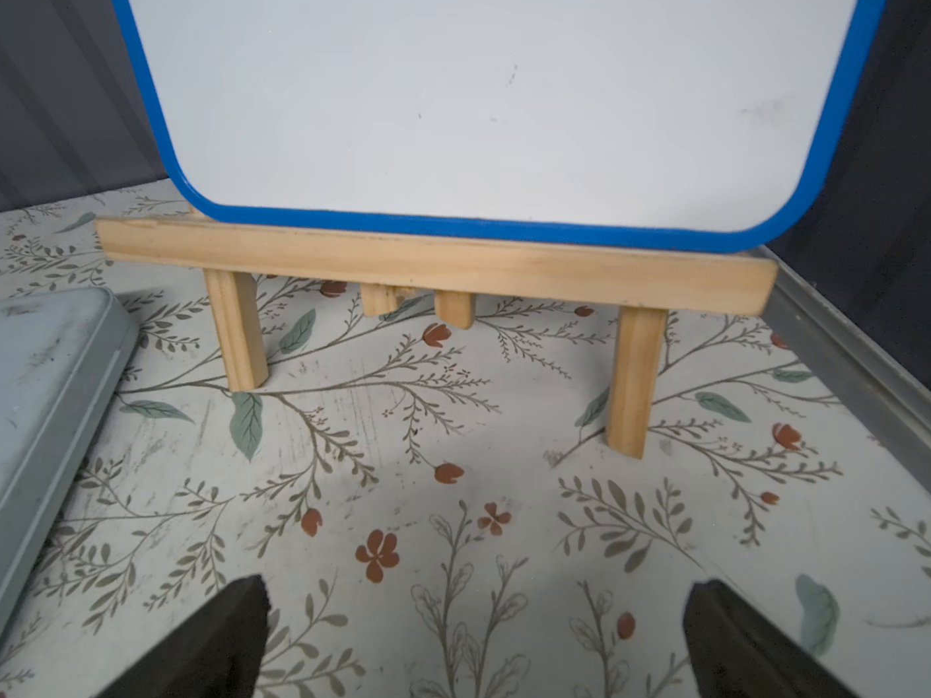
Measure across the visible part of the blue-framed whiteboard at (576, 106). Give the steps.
Actual size ≈ 21.1 cm
Edge pixels: (145, 106), (850, 106)
Size in the image = 850 − 145 = 705 px
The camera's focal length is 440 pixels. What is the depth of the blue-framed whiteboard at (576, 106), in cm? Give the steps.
Distance from the camera = focal length × actual size / size in the image = 440 × 21.1 / 705 = 13.2 cm
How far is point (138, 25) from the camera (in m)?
0.139
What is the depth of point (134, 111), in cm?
35.5
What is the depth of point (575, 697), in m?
0.140
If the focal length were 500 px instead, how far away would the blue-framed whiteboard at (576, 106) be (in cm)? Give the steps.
Distance from the camera = focal length × actual size / size in the image = 500 × 21.1 / 705 = 15.0 cm
